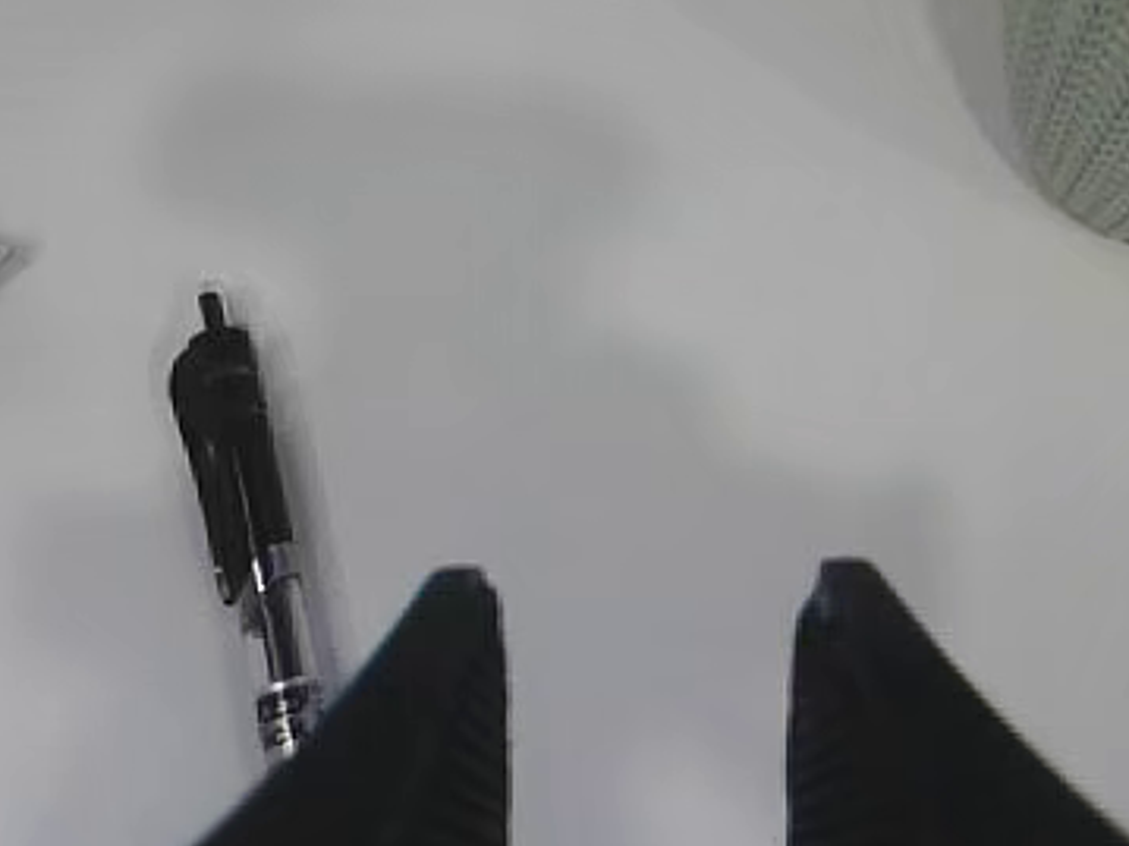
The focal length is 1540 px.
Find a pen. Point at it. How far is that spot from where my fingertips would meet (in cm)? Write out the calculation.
Where the fingertips would meet: pixel (641, 611), depth ≈ 12.1 cm
Pen: pixel (237, 489), depth ≈ 27.2 cm
Ahead = object depth − fingertip depth = 27.2 − 12.1 = 15.1 cm
Right of the fingertips ≈ -7.2 cm
Down from the fingertips ≈ 1.0 cm
Total distance = √(ahead² + right² + down²) = √(15.1² + (-7.2)² + 1.0²) = 16.8 cm
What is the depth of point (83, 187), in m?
0.304
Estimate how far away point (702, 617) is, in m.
0.275
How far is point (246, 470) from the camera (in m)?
0.274
